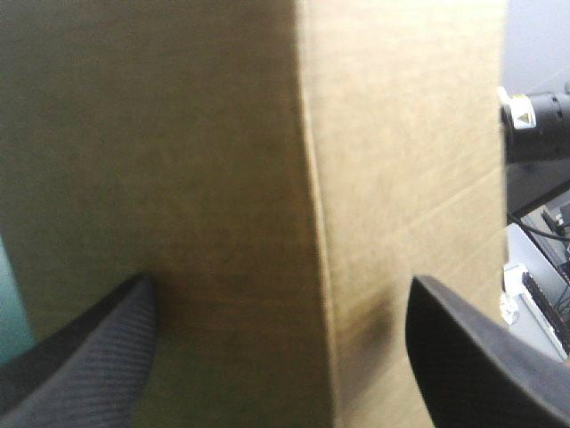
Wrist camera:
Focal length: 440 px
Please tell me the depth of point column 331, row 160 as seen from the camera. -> 10.0 centimeters.
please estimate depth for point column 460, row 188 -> Roughly 15.6 centimeters.
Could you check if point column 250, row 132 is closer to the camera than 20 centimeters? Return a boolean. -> True
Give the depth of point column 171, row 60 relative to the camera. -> Looks like 10.3 centimeters.
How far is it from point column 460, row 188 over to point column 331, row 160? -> Roughly 7.7 centimeters.
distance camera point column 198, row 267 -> Looks like 11.5 centimeters.
